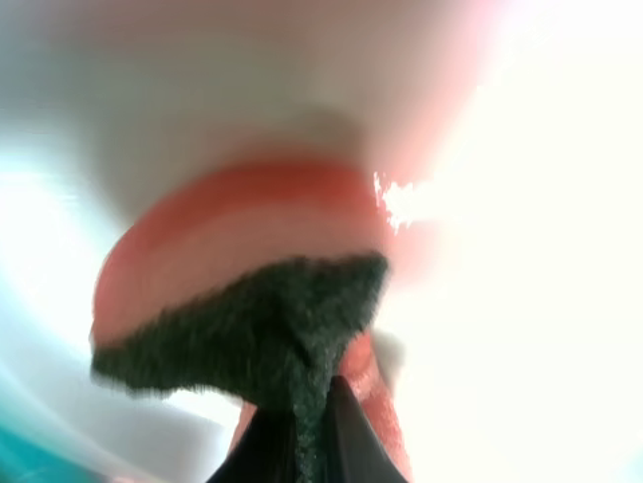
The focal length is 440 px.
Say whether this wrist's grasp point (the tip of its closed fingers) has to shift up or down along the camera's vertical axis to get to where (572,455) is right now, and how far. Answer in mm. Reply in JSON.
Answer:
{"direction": "down", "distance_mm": 50}

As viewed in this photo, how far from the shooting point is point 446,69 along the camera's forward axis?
6.6 cm

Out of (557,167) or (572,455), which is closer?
(557,167)

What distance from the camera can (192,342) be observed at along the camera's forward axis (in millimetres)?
83

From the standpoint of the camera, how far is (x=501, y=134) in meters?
0.076

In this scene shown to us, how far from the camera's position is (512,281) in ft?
0.318

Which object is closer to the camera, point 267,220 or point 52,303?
point 267,220

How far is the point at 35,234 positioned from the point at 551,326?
118 millimetres

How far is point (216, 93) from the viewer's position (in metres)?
0.067

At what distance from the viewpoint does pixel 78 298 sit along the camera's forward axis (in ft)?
0.326

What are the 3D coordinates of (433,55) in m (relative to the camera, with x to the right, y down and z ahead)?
(0.017, -0.028, 0.065)

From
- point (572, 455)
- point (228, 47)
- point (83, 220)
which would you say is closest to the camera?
point (228, 47)

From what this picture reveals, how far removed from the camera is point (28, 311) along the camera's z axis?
0.103 metres

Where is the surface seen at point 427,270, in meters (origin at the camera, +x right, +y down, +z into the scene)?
(0.023, 0.006, 0.094)

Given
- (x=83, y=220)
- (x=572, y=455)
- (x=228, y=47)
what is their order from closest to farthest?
(x=228, y=47), (x=83, y=220), (x=572, y=455)

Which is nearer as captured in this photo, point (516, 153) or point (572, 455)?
point (516, 153)

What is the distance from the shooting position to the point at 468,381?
123 mm

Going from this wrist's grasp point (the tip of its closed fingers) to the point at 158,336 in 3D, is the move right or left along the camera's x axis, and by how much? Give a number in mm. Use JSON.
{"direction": "left", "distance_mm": 29}

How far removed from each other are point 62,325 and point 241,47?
8.5 centimetres

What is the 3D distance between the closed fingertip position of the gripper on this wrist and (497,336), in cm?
5.1

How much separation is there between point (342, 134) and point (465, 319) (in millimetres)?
58

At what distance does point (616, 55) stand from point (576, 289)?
5.0 centimetres

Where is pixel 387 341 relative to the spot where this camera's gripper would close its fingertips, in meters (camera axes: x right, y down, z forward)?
(0.020, -0.009, 0.014)

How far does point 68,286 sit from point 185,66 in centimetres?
6.1

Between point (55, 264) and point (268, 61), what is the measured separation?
0.065m

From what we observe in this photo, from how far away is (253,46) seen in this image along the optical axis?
0.063 m

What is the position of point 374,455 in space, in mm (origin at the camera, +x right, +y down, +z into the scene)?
(7, 30, 61)
